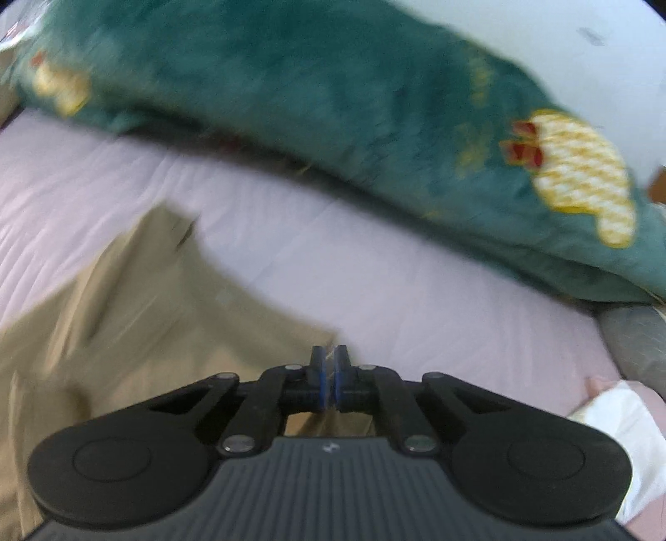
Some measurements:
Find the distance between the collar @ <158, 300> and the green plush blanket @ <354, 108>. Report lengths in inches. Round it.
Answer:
I'd say 11 inches.
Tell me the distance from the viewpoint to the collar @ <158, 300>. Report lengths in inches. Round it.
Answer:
I'd estimate 8 inches.
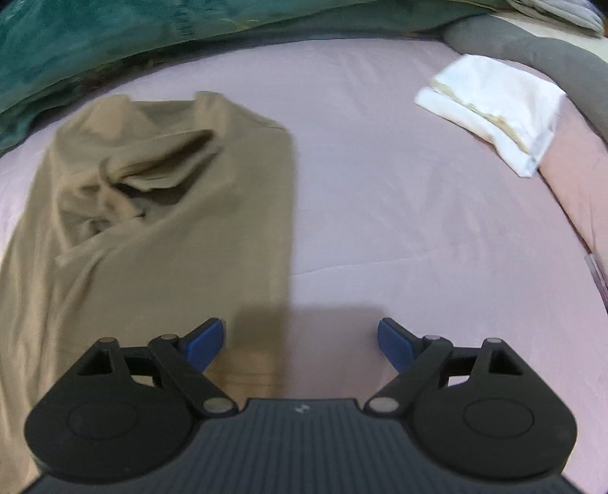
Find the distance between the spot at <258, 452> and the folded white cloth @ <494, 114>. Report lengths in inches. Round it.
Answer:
I'd say 15 inches.
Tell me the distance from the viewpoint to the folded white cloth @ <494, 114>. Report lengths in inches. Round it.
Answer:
I'd estimate 10 inches.
